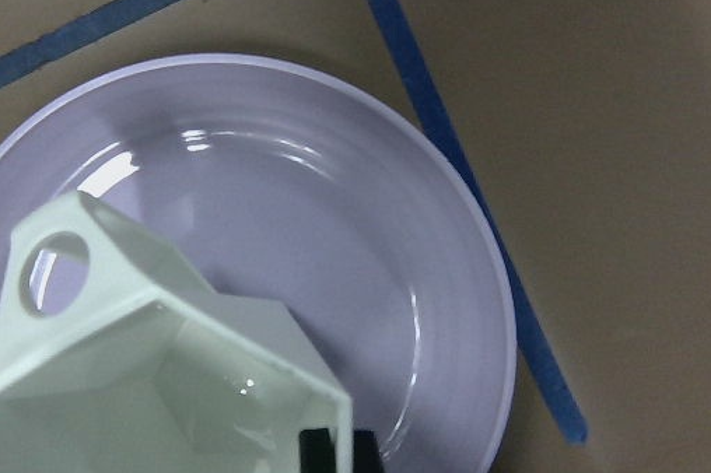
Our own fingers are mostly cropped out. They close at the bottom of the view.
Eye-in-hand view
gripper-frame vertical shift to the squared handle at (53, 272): Up 35 millimetres
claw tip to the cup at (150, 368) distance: 85 millimetres
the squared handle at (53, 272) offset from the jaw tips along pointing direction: 73 millimetres
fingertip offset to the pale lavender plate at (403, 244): Right 26 millimetres, up 45 millimetres and forward 73 millimetres
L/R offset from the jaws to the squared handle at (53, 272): Left 97 millimetres
